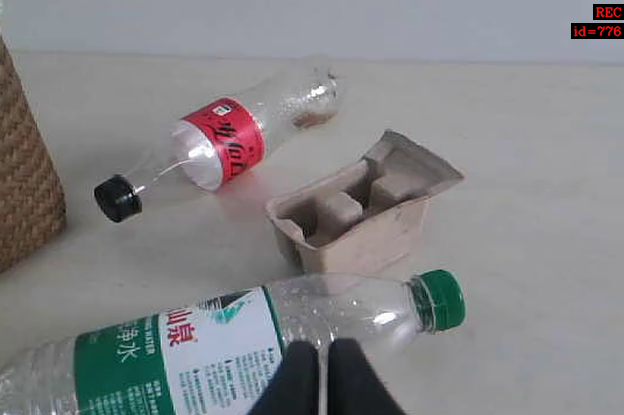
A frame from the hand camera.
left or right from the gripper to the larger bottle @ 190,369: left
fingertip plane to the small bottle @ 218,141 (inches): 13.1
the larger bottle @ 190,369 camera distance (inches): 10.2
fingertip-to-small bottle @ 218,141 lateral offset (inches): left 3.1
